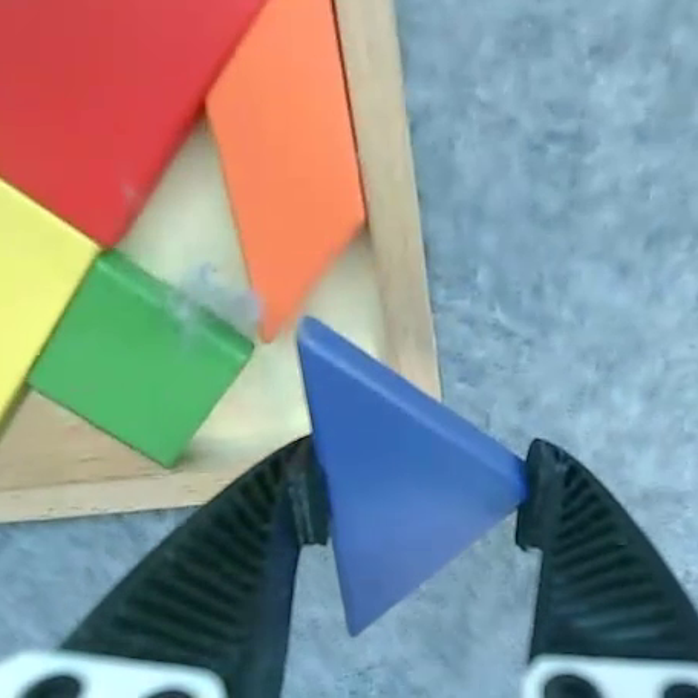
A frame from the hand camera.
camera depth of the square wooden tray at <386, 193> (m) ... 0.131
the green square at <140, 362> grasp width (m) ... 0.035
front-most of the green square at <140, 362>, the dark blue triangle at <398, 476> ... dark blue triangle
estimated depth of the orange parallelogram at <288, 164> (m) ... 0.128
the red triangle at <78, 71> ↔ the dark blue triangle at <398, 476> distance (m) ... 0.091
